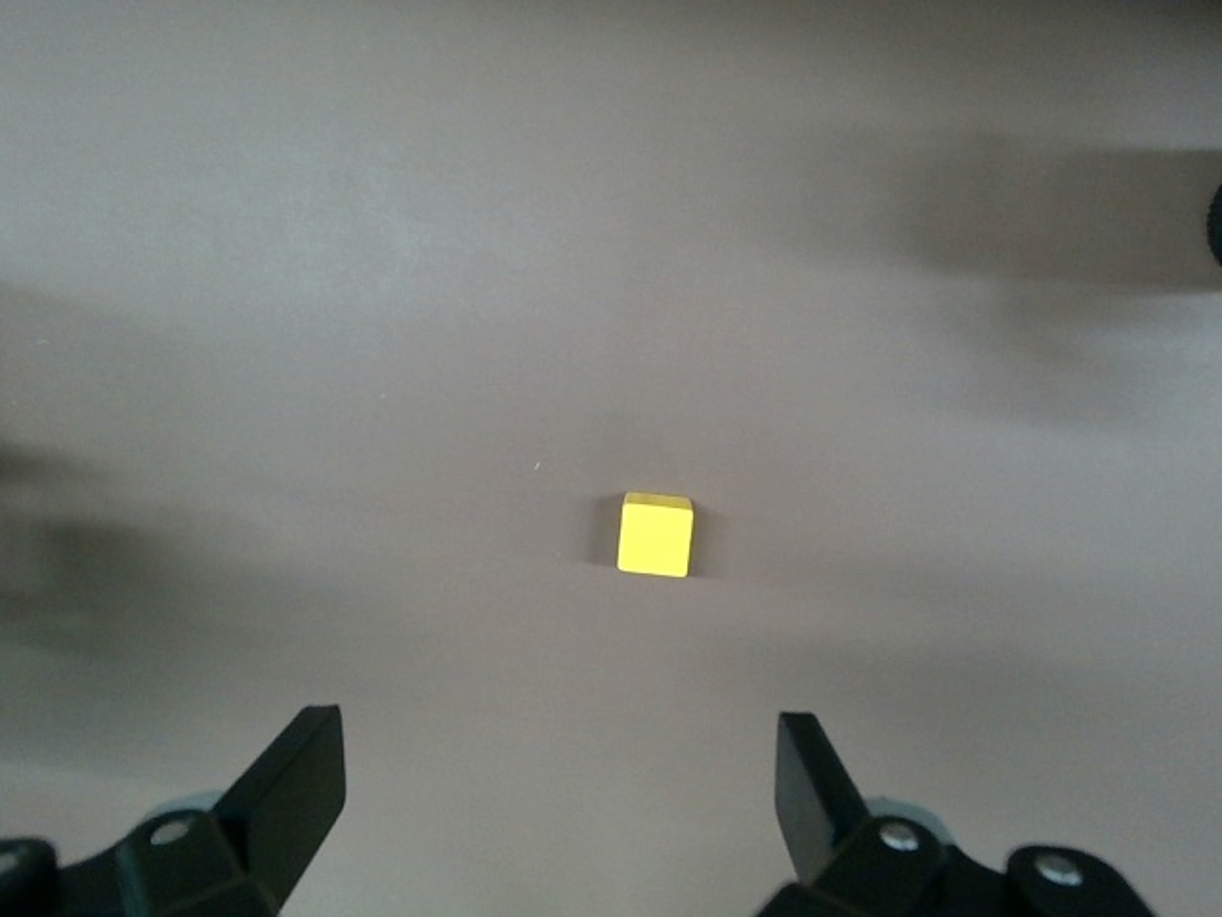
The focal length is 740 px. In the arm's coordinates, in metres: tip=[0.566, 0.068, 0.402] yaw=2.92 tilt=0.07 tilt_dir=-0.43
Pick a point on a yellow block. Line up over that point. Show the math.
Yellow block: pixel (655, 526)
Going straight down, the gripper lands at: (634, 485)
Gap right in the picture: about 0.016 m
Gap up in the picture: about -0.022 m
Picture right, in the arm's axes = (cos(yaw), sin(yaw)) = (cos(2.92), sin(2.92)) = (-0.976, 0.220)
Picture up, in the arm's axes = (-sin(yaw), cos(yaw)) = (-0.220, -0.976)
Move = gap right * picture right + gap up * picture up = 0.016 * (-0.976, 0.220) + (-0.022) * (-0.220, -0.976) = (-0.011, 0.025) m
Target = tip + move = (0.566, 0.068) + (-0.011, 0.025) = (0.555, 0.093) m
Distance to move = sqrt((-0.011)^2 + 0.025^2) = 0.027 m
Lined up before the move (within 0.02 m)? 0.027 >= 0.02, so no
